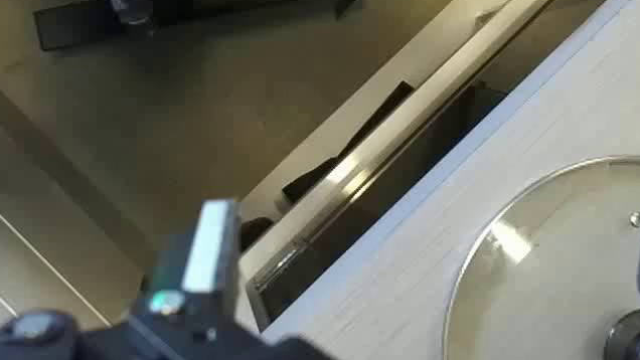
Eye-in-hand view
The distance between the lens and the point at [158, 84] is 1.5m.
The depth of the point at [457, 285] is 0.5m.
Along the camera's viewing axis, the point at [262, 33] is 1.5m out.
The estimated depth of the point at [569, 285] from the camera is 0.5m.
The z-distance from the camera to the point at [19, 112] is 1.4m.
